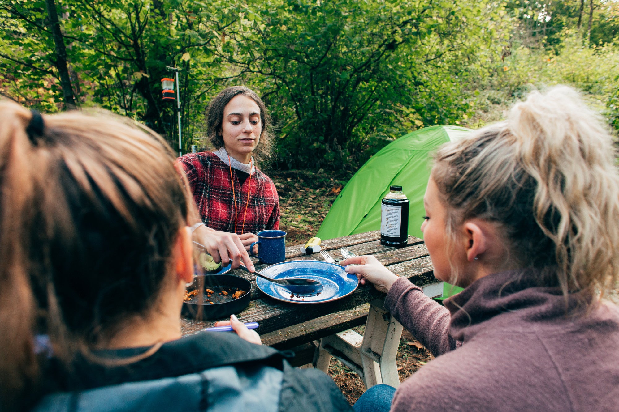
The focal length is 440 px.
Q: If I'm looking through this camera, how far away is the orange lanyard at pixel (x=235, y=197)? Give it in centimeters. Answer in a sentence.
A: The camera sees the orange lanyard at pixel (x=235, y=197) at a depth of 169.8 cm.
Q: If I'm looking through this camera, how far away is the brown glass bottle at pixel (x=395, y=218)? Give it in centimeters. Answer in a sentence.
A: The camera sees the brown glass bottle at pixel (x=395, y=218) at a depth of 139.0 cm.
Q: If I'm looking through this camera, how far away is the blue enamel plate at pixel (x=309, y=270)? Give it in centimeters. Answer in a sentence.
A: The camera sees the blue enamel plate at pixel (x=309, y=270) at a depth of 116.2 cm.
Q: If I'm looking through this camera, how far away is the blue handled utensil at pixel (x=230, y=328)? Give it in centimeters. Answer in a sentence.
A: The camera sees the blue handled utensil at pixel (x=230, y=328) at a depth of 86.1 cm.
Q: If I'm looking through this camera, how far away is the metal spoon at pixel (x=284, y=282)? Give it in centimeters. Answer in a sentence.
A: The camera sees the metal spoon at pixel (x=284, y=282) at a depth of 104.5 cm.
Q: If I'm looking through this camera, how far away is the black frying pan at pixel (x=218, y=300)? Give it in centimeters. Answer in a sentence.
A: The camera sees the black frying pan at pixel (x=218, y=300) at a depth of 97.6 cm.
